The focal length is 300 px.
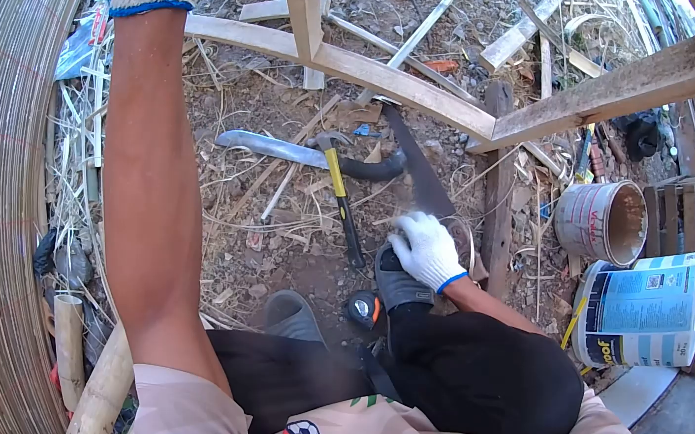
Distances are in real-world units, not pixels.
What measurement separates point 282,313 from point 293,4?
1.734ft

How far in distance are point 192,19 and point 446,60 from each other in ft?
1.85

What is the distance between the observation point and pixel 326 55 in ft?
1.60

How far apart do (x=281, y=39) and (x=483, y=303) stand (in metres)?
0.57

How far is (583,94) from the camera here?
0.27m

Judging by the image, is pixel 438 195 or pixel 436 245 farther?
pixel 438 195

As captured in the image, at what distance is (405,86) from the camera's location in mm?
498

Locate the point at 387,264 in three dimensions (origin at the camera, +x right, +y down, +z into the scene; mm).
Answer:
(78, 90, 574)

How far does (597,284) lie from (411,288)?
0.54 metres

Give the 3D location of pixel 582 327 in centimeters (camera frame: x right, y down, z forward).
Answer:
(61.2, 28.5, 56.6)

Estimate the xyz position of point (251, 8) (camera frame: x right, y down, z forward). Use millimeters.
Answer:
(-216, -488, 558)

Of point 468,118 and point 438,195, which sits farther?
point 438,195

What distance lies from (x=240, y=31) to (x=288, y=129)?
9.02 inches

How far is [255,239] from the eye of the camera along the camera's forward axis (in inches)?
22.72

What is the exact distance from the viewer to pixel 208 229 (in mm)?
575

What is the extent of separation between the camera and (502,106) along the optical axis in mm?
542

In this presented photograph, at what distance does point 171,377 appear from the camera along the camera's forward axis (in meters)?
0.16

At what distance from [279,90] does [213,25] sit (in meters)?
0.20

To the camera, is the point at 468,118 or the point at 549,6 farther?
the point at 549,6

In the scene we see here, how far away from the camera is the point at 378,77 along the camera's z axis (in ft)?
1.62

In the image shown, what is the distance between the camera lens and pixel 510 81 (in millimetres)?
604
